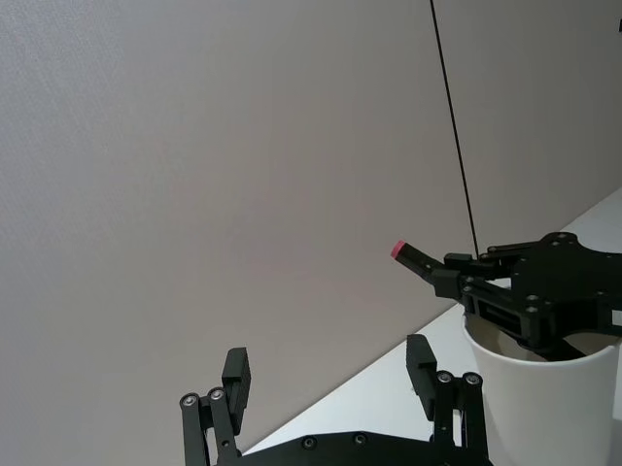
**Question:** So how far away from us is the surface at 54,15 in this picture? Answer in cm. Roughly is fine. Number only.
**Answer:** 25

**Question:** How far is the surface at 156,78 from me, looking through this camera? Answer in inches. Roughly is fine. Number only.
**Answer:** 11

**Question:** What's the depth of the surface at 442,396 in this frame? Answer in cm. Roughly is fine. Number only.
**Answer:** 14

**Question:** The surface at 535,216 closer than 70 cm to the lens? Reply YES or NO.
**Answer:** YES

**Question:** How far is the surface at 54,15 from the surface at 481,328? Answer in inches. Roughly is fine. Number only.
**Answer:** 14

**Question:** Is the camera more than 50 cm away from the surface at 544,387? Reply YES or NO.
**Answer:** NO

